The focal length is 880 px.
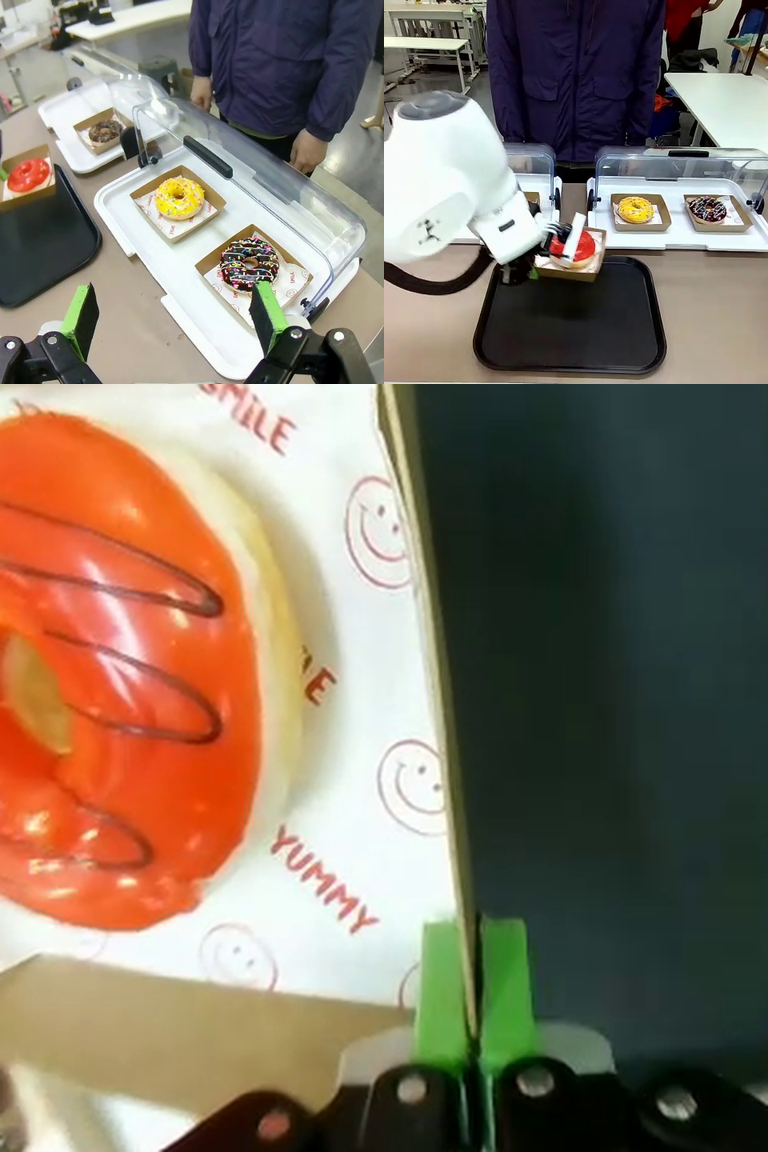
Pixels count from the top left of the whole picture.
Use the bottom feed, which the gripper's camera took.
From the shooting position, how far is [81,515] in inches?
4.70

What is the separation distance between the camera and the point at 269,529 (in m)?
0.136

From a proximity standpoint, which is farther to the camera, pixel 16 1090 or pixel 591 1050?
pixel 16 1090

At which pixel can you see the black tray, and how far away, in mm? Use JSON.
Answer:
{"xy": [725, 555], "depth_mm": 212}

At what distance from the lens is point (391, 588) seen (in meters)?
0.135

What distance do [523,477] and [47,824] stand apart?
15.1 centimetres

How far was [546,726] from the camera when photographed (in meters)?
0.240

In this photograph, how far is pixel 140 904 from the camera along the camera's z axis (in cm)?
14.6

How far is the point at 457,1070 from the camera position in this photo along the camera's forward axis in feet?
0.360

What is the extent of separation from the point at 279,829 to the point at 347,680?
0.032 metres

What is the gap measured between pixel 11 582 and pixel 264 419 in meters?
0.047

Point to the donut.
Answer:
[67,704]

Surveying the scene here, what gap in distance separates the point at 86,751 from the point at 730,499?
168mm

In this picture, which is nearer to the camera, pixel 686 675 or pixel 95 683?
pixel 95 683

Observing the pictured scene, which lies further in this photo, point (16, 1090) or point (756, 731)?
point (16, 1090)

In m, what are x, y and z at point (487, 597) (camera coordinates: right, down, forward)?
(0.028, -0.046, 0.236)

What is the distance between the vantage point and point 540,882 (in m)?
0.253

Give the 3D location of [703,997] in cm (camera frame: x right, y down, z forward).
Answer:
(9.4, 6.9, 24.6)

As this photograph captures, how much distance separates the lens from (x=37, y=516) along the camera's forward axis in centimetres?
12.1
